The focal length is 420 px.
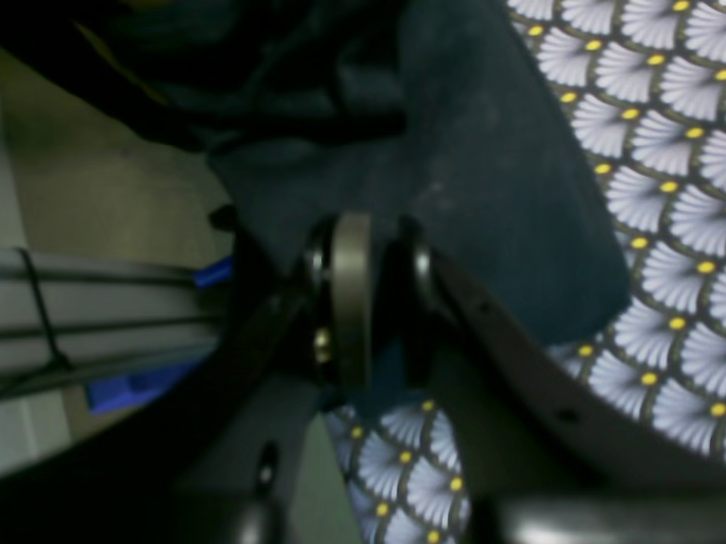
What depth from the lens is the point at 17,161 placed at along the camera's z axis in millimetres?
1225

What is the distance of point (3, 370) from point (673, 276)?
300 mm

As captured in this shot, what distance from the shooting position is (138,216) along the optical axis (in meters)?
1.116

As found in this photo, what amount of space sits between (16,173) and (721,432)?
5.244ft

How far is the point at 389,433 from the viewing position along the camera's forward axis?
214 mm

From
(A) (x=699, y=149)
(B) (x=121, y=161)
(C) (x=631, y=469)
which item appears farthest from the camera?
(B) (x=121, y=161)

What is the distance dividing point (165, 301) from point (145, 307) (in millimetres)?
15

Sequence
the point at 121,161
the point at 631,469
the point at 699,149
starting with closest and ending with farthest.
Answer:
1. the point at 631,469
2. the point at 699,149
3. the point at 121,161

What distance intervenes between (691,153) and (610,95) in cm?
4.5

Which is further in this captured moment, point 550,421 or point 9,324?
point 9,324

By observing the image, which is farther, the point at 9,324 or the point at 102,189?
the point at 102,189

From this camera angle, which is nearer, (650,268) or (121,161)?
(650,268)

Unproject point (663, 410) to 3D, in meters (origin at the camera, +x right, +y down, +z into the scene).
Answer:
(0.138, 0.064, 0.183)

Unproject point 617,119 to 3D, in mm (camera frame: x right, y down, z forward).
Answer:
(121, -72, 191)

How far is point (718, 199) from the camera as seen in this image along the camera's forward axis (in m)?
0.179

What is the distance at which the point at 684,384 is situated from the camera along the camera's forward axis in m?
0.181

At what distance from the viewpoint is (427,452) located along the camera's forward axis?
20.9 centimetres

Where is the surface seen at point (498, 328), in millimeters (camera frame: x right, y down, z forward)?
(24, 10, 72)

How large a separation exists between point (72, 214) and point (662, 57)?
4.459 feet

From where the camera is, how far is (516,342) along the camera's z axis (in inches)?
2.71

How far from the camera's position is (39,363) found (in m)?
0.196

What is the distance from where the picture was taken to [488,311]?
7.8cm
